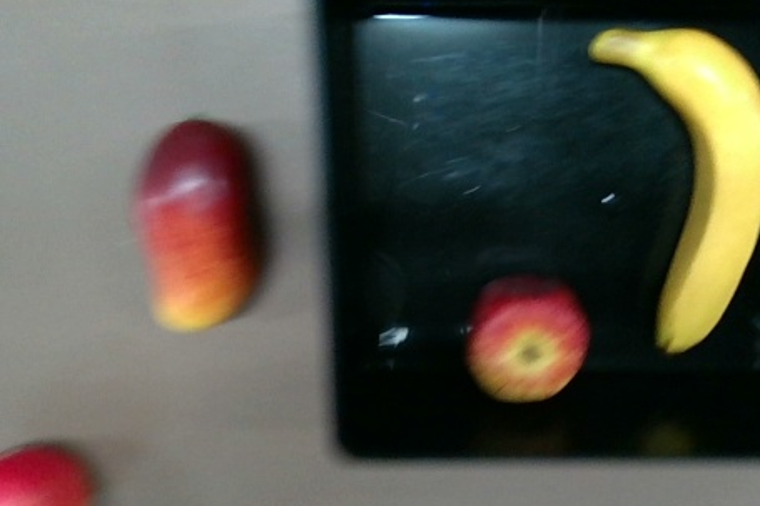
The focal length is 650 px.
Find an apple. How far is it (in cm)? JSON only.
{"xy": [530, 333], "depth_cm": 35.6}
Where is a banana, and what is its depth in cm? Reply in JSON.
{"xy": [697, 70], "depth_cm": 33.3}
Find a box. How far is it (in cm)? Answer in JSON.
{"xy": [488, 154], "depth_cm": 38.1}
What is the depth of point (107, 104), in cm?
37.0
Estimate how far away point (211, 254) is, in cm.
34.8
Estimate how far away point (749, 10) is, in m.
0.348
